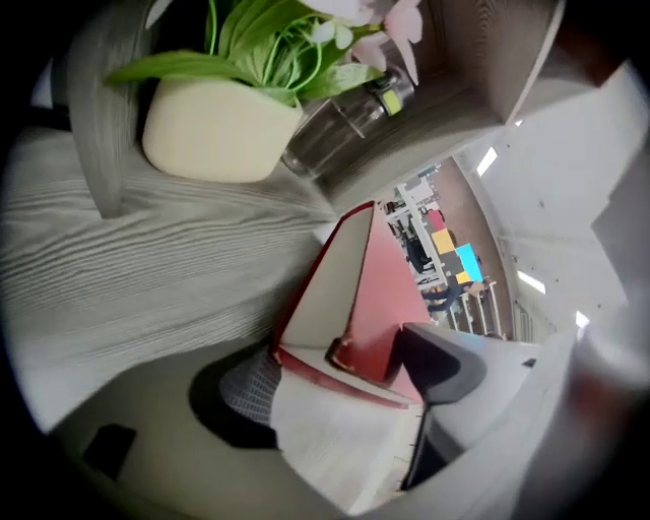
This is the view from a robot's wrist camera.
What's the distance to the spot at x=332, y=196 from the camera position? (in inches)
9.7 in
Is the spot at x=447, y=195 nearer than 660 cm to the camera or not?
yes
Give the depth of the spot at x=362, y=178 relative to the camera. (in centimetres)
21.4 cm
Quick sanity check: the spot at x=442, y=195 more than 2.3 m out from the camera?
yes
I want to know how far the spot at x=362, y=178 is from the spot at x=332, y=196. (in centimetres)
5.8 cm
